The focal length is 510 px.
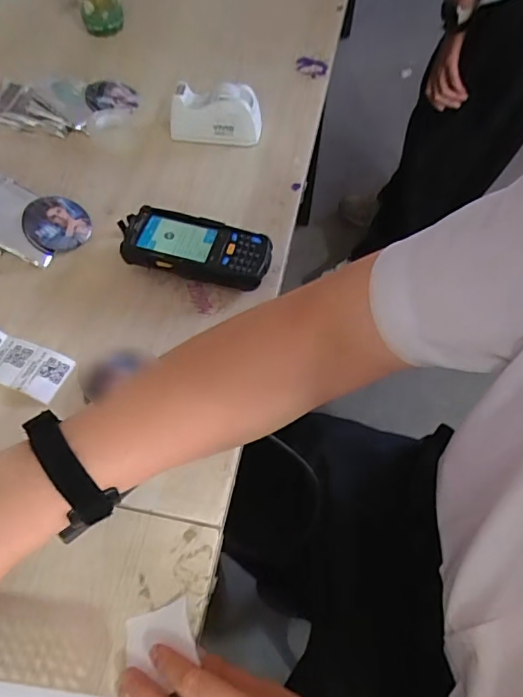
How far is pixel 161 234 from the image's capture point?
542 millimetres

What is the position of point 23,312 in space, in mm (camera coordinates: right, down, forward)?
(-249, -37, 524)

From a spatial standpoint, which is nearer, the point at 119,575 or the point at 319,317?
the point at 319,317

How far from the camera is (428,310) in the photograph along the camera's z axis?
0.998 ft

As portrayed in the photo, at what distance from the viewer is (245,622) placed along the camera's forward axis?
1000mm

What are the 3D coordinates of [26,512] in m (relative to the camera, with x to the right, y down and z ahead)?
(-0.146, 0.102, 0.304)

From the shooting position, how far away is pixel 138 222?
53.8cm

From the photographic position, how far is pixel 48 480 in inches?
12.16

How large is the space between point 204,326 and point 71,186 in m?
0.286

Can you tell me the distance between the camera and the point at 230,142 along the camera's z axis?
2.231 ft

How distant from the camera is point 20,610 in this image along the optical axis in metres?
0.370

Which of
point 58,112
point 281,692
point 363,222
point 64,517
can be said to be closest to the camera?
point 64,517

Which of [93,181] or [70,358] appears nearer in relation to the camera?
[70,358]

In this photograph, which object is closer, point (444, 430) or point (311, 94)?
point (444, 430)

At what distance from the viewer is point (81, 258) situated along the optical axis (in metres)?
0.576

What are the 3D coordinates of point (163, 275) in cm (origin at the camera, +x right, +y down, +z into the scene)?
(-10.5, -7.7, 54.4)

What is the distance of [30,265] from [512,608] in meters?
0.555

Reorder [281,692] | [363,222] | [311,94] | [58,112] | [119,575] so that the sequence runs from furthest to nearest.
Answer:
[363,222]
[311,94]
[58,112]
[119,575]
[281,692]

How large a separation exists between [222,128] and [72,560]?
0.540 metres

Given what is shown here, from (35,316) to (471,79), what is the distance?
0.965 m

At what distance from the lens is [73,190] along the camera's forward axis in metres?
0.641

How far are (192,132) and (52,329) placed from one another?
13.14 inches

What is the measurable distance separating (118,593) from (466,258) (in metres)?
0.339
